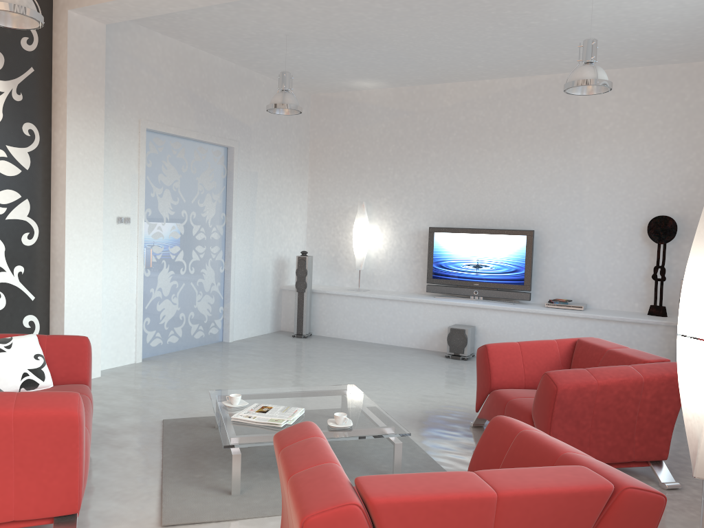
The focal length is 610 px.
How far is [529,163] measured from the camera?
25.2 feet

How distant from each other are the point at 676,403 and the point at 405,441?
1752 millimetres

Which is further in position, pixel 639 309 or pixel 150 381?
pixel 639 309

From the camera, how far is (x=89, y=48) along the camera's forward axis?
18.0ft

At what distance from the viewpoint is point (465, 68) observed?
741cm

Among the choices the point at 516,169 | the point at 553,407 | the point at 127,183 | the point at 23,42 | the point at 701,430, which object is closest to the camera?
the point at 701,430

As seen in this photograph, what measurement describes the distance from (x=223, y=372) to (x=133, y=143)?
2.52 m

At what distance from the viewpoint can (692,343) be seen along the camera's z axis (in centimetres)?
277

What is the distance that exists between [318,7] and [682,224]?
15.3ft

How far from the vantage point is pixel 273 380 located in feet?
19.4

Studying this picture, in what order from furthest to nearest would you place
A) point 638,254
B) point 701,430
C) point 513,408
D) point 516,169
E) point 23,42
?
point 516,169 → point 638,254 → point 23,42 → point 513,408 → point 701,430

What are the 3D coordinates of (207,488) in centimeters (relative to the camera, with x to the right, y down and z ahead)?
(-81, 126, 341)

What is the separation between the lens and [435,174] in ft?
27.2

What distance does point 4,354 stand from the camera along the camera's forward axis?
3807 mm

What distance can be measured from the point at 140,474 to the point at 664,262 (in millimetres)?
5859

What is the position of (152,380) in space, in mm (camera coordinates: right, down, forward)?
(-1878, 1100, 5754)

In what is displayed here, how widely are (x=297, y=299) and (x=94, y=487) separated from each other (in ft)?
16.4

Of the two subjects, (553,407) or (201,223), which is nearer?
(553,407)

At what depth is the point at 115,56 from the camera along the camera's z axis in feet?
19.7

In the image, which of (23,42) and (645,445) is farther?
(23,42)

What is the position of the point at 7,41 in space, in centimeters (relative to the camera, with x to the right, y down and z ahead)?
(-285, -184, 504)

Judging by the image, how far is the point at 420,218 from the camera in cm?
841

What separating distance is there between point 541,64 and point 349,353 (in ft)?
13.4
